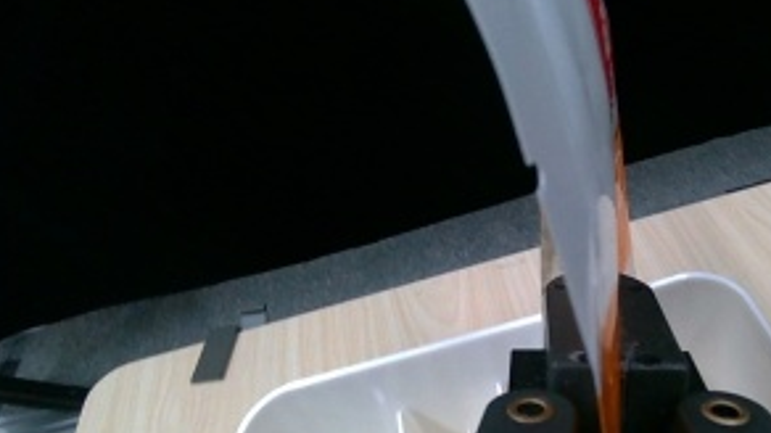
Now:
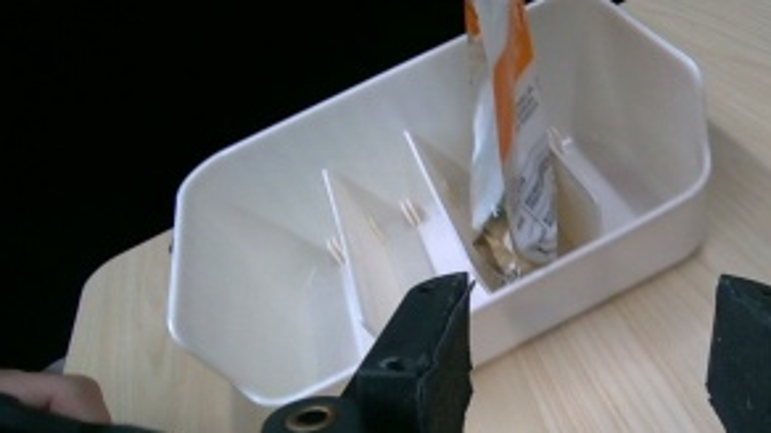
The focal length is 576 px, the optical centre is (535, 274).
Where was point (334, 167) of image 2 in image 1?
[408, 403]
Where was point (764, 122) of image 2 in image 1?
out of view
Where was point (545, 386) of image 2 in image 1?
out of view
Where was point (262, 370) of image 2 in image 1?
out of view
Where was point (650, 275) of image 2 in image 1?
out of view
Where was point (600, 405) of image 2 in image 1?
out of view
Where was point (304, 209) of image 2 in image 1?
out of view
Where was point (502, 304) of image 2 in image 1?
out of view
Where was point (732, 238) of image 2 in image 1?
out of view
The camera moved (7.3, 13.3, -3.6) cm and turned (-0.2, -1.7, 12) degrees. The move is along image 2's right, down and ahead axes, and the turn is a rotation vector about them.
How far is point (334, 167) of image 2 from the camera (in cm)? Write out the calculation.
Match in image 1: (408, 403)
Lens distortion: small
Corrected for the turn = (408, 403) rotated by (0.2, 1.7, -12) degrees = (455, 422)
Disparity in y = 422 - 167 = 255 px
Pixels from centre = 422 - 274 = 148 px
Depth = (focal length * move down - pixels from centre * move ahead) / disparity = (576 * 13.3 - 148 * (-3.6)) / 255 = (7660.8 - (-532.8)) / 255 = 8193.6 / 255 = 32.1 cm
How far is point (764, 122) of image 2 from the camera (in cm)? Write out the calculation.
Match in image 1: out of view, so can't triangulate
Depth by eye: about 33.6 cm
